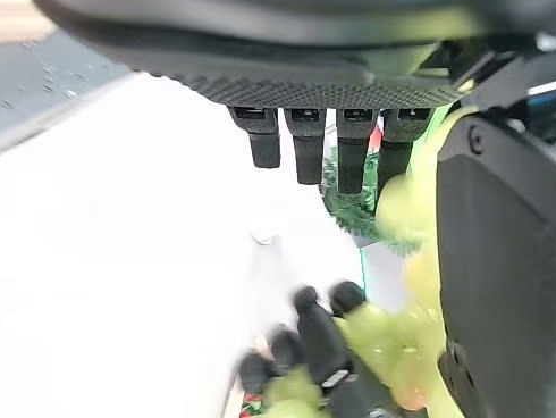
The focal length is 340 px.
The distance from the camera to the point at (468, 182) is 6 centimeters.
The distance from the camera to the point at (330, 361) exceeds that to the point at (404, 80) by 10 centimeters.
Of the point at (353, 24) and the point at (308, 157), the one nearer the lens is the point at (353, 24).
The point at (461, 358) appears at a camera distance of 8 centimeters.
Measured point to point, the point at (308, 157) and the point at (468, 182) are 8 centimeters apart.
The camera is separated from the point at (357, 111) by 10 centimeters.
